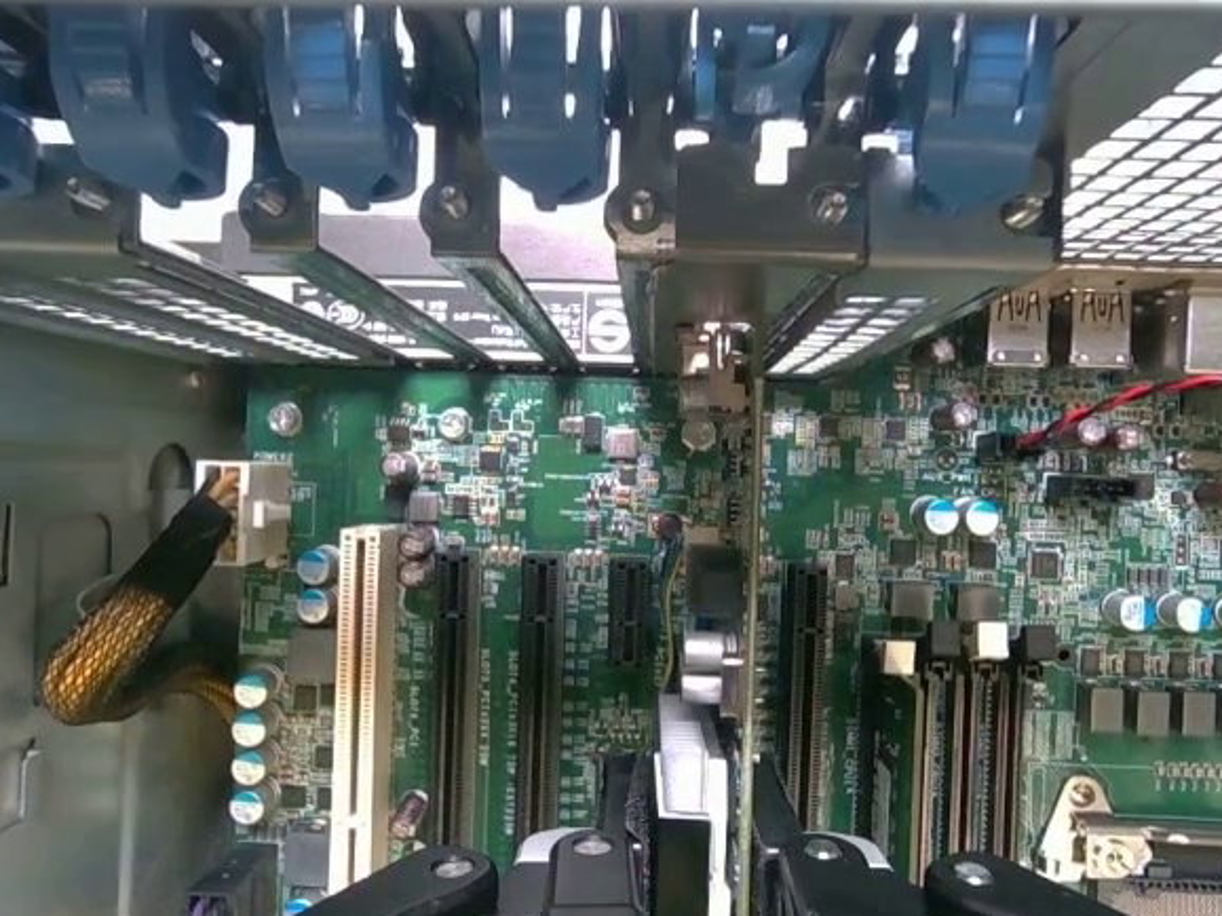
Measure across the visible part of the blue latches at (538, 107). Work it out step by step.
True size ≈ 1.1 cm
Opposite edges: (483, 112), (603, 103)
Size in pixels = √((603 - 483)² + (112 - 103)²) = 120 px
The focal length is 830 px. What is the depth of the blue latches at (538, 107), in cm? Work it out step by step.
Depth = focal length · true size / size in pixels = 830 · 1.1 / 120 = 7.6 cm
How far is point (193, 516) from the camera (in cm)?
15.5
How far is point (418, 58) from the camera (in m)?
0.082
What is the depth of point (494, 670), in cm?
20.1
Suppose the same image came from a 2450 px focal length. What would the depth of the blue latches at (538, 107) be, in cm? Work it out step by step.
Depth = focal length · true size / size in pixels = 2450 · 1.1 / 120 = 22.5 cm
